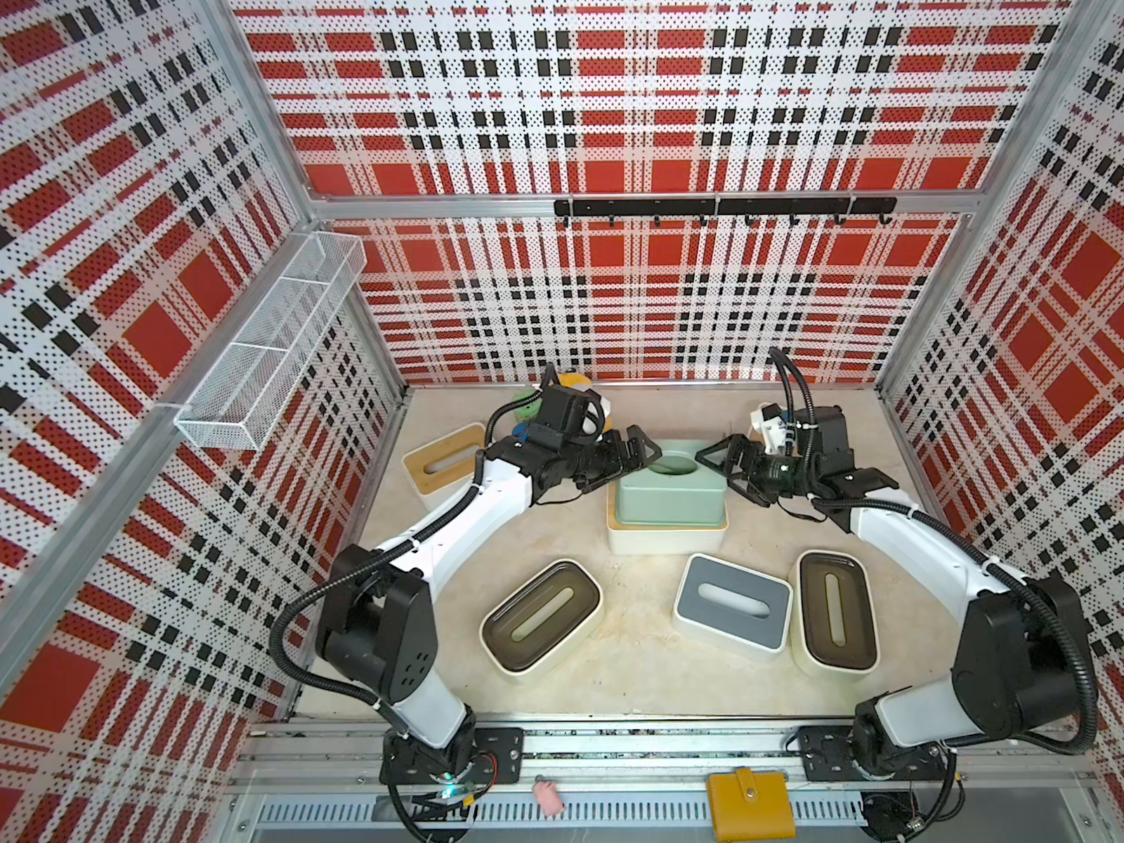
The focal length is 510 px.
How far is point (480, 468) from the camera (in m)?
0.573
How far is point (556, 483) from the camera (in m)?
0.653
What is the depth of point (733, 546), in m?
0.973
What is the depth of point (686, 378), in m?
1.286
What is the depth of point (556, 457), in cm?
64.1
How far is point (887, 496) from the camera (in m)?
0.597
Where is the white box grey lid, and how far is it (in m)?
(719, 605), 0.874 m
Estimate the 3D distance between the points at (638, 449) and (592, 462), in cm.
6.8
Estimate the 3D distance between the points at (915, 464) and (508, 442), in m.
0.946
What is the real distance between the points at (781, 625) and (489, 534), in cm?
50.6
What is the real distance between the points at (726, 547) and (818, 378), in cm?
54.6
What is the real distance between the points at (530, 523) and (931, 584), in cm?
68.5
